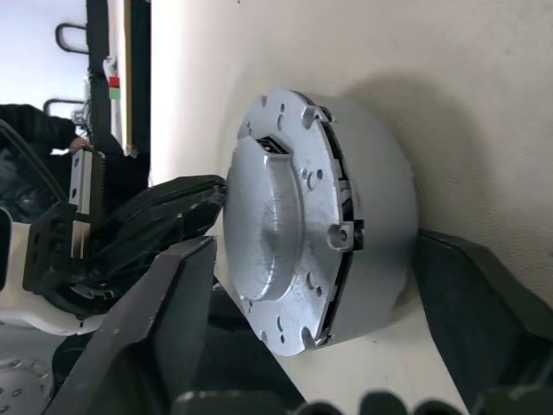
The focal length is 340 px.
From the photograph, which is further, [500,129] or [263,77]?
[263,77]

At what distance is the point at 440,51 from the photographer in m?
0.088

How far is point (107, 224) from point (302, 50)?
11.8 centimetres

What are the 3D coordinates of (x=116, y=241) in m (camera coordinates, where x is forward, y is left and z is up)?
(0.150, 0.070, -0.015)

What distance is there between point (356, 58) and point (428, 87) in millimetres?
34

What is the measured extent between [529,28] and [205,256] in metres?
0.092

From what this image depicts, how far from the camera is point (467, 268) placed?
0.072 m

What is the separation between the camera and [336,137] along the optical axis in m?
0.086

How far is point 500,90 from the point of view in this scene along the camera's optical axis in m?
0.075

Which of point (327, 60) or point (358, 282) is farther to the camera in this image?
point (327, 60)

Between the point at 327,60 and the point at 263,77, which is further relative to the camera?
the point at 263,77

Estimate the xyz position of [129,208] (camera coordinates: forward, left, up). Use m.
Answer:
(0.150, 0.065, 0.000)

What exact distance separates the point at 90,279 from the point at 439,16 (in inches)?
6.77

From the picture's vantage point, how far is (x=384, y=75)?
105 mm

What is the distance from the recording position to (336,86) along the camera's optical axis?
12.7 centimetres

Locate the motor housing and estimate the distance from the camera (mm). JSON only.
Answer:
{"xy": [371, 216], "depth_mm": 82}

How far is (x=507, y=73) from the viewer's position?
74mm

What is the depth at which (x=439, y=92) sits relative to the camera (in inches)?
3.49
